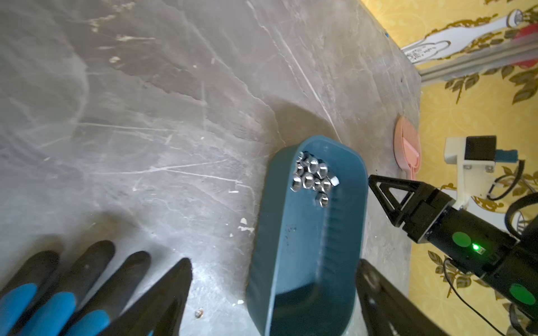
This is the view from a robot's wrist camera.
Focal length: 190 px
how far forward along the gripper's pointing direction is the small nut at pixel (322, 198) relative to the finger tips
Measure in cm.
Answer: 20.1
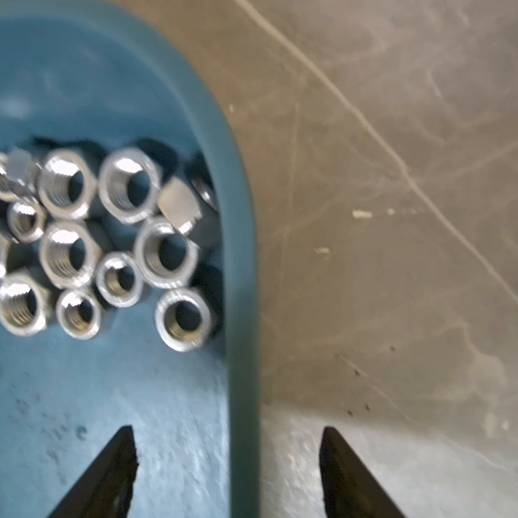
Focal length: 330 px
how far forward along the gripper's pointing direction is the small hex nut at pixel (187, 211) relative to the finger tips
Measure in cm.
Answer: 4.4
